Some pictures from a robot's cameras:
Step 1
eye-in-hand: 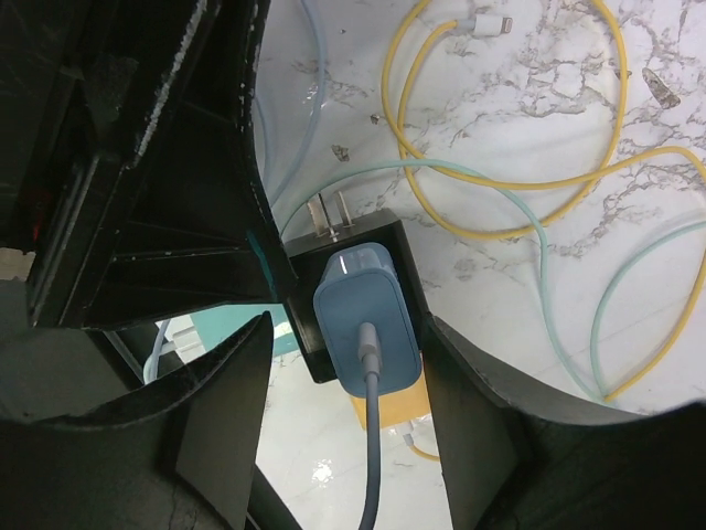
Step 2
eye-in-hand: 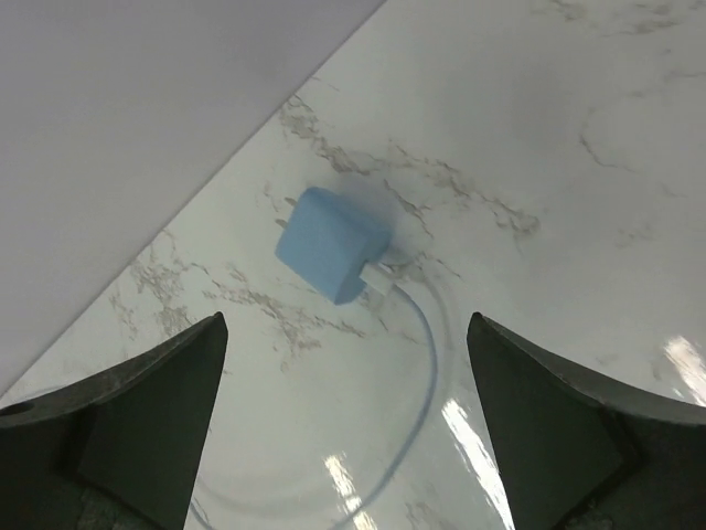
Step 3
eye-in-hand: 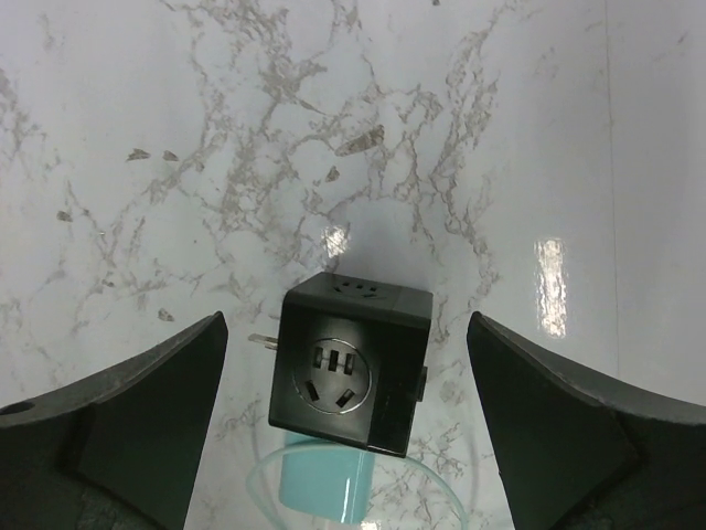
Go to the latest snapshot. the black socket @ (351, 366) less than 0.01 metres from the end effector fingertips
No
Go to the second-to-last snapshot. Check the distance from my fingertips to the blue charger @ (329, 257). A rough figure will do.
I estimate 0.06 metres.
